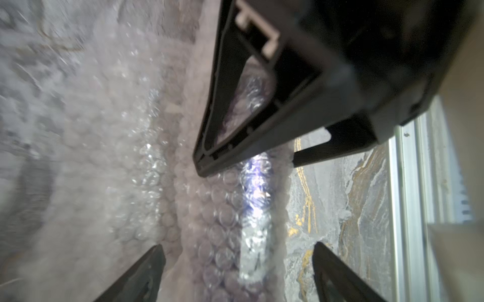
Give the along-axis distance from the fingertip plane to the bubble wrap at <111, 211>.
1.2 inches
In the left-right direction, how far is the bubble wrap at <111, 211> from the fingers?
3.6 inches to the left
